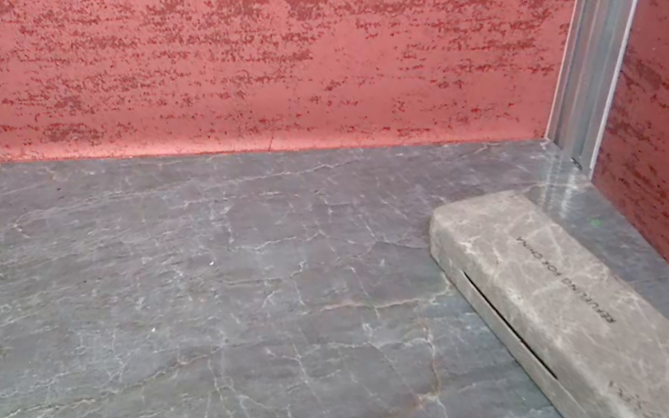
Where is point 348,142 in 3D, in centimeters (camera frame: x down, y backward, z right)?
(-6.1, -53.0, 1.0)

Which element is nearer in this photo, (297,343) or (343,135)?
(297,343)

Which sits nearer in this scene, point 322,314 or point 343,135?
point 322,314

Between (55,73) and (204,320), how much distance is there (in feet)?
0.879

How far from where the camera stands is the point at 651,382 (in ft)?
0.874

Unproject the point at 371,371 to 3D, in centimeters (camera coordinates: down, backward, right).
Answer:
(7.8, -30.4, 1.7)

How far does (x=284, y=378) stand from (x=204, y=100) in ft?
0.890

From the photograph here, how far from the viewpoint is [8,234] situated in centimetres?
38.0

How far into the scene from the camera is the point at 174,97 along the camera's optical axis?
479 mm

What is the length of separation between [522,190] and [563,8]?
166 millimetres

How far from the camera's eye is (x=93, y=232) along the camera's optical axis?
0.387 meters

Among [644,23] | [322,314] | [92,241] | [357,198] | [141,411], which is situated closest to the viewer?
[141,411]

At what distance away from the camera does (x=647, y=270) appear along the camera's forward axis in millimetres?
376

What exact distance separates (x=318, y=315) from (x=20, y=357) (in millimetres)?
169

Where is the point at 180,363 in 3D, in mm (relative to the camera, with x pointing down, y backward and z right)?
(77, -300, -86)

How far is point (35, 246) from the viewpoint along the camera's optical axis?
371mm

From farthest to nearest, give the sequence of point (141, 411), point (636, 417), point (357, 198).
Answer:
point (357, 198), point (141, 411), point (636, 417)

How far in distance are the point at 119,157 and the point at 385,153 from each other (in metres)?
0.248

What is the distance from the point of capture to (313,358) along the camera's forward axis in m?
0.308

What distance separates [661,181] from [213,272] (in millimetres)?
346

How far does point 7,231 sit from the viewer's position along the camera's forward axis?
0.382 metres

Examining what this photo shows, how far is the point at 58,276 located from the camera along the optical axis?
348 mm

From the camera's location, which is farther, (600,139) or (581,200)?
(600,139)
